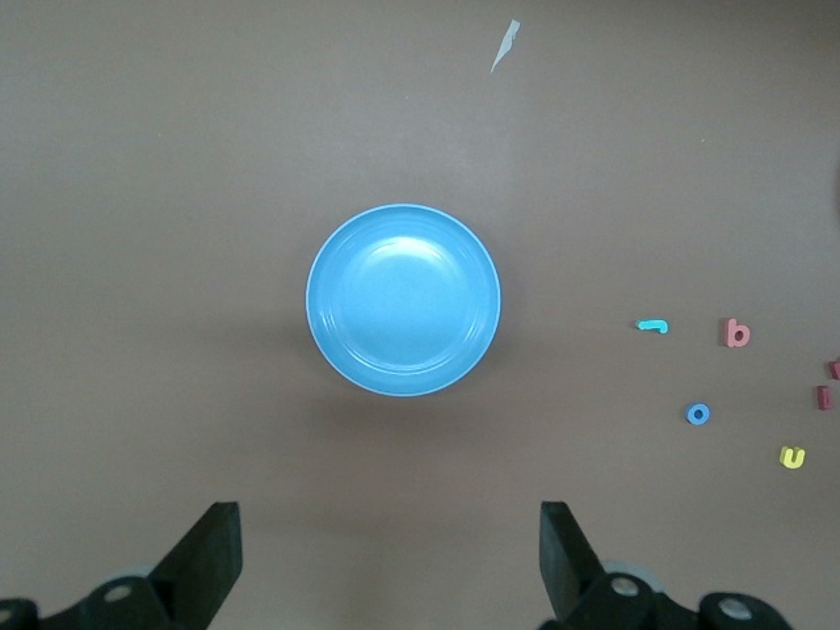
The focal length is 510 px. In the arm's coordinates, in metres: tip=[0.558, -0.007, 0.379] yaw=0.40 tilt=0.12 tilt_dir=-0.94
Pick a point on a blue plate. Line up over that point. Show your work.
Blue plate: at (403, 294)
Spot straight below the gripper: (404, 307)
Gap right in the picture ≈ -0.001 m
Gap up in the picture ≈ 0.013 m
Picture right, in the arm's axes = (cos(yaw), sin(yaw)) = (cos(0.40), sin(0.40)) = (0.921, 0.389)
Picture up, in the arm's axes = (-sin(yaw), cos(yaw)) = (-0.389, 0.921)
Move = gap right * picture right + gap up * picture up = -0.001 * (0.921, 0.389) + 0.013 * (-0.389, 0.921) = (-0.006, 0.012) m
Goal = tip + move = (0.558, -0.007) + (-0.006, 0.012) = (0.552, 0.005) m
Length of the move = sqrt((-0.006)^2 + 0.012^2) = 0.013 m
Lined up already (within 0.02 m)? 0.013 < 0.02, so yes
